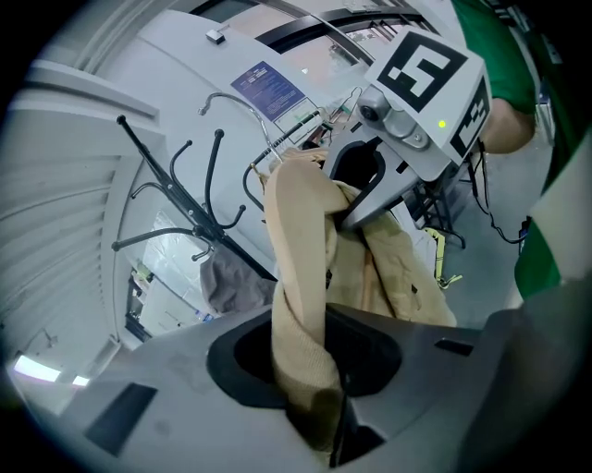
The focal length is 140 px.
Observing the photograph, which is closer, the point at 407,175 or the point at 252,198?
the point at 407,175

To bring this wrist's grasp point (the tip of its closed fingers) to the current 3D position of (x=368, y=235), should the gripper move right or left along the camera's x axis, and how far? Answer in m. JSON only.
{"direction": "right", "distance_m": 0.079}

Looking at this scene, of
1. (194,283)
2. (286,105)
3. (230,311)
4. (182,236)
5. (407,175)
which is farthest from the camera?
(286,105)

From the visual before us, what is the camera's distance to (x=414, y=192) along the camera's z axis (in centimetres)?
117.5

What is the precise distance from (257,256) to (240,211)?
1.725 feet

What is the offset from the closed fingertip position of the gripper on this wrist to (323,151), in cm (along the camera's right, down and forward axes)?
(10.0, -41.3, 42.4)

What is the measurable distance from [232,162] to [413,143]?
3.261 feet

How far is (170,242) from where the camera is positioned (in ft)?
1.72

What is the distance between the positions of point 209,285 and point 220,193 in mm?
772

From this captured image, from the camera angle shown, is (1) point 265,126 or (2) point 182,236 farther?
(1) point 265,126

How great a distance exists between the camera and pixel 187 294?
630 millimetres

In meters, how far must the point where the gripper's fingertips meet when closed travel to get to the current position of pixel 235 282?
0.25

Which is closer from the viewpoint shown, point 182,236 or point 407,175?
point 407,175

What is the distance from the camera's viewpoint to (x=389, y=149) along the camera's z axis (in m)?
0.09

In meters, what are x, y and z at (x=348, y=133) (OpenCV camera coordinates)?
(0.055, -0.112, 0.127)

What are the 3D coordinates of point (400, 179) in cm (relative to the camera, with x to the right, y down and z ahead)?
(8.2, -4.5, 9.2)

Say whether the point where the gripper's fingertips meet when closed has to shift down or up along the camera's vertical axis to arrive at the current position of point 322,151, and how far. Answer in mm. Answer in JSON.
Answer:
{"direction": "up", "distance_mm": 412}

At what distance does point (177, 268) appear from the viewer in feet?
1.88

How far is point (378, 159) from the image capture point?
105mm

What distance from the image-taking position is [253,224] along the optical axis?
0.92 metres

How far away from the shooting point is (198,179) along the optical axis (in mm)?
824

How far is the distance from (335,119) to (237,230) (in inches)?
34.72

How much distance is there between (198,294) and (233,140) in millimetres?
961

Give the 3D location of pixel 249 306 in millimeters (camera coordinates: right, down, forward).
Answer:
(-114, 166, 298)

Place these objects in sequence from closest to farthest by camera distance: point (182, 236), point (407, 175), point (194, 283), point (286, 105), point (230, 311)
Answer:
point (407, 175) < point (230, 311) < point (182, 236) < point (194, 283) < point (286, 105)

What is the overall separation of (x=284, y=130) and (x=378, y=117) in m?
0.90

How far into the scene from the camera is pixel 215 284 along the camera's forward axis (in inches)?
11.37
